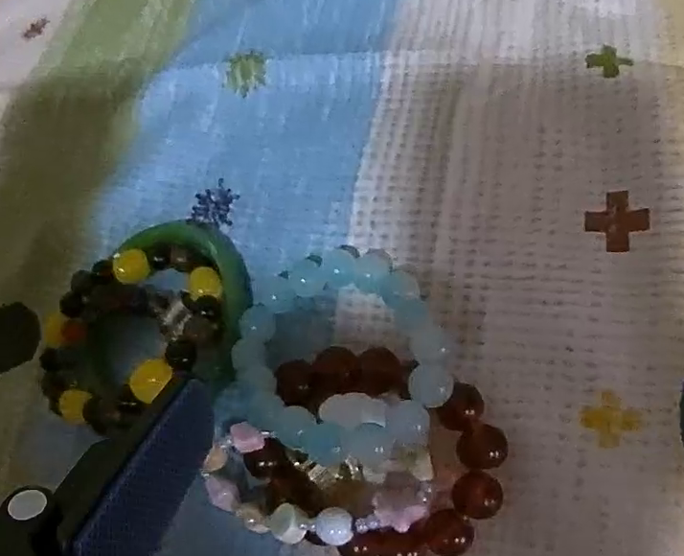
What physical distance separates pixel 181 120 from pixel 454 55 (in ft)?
0.379

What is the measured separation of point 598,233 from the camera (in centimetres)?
16.2

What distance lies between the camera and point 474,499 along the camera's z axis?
0.147 metres

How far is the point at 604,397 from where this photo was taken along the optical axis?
147mm

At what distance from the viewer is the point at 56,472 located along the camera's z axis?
0.197 metres

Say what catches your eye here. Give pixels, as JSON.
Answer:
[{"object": "dark red bead bracelet", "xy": [458, 486]}, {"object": "light blue bead bracelet", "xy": [343, 351]}]

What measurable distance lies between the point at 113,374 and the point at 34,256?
0.076m

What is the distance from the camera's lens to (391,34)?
21.3cm

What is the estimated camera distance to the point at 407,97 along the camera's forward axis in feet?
0.659

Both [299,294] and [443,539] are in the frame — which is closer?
[443,539]

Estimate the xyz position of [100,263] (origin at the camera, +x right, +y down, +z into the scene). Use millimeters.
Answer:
(-93, -4, 213)

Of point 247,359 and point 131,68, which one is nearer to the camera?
point 247,359

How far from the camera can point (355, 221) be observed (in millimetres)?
191

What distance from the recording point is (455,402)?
157 millimetres

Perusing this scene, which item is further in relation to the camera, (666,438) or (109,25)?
(109,25)

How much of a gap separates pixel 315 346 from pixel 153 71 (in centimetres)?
15.9

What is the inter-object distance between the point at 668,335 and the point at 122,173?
215 millimetres

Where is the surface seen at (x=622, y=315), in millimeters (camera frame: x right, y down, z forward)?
(78, 12, 152)
